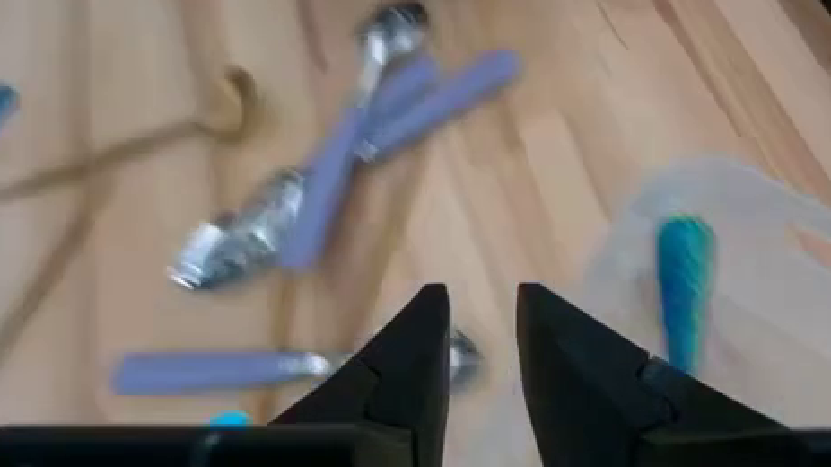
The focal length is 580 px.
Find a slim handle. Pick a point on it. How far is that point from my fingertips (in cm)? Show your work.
Where the fingertips would meet: pixel (494, 302), depth ≈ 10.9 cm
Slim handle: pixel (478, 83), depth ≈ 29.0 cm
Ahead = object depth - fingertip depth = 29.0 - 10.9 = 18.1 cm
Right of the fingertips ≈ 0.9 cm
Down from the fingertips ≈ -7.8 cm
Total distance = √(ahead² + right² + down²) = √(18.1² + 0.9² + (-7.8)²) = 19.7 cm
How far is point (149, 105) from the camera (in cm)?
33.6
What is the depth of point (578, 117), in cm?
27.9
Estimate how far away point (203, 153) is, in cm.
31.6
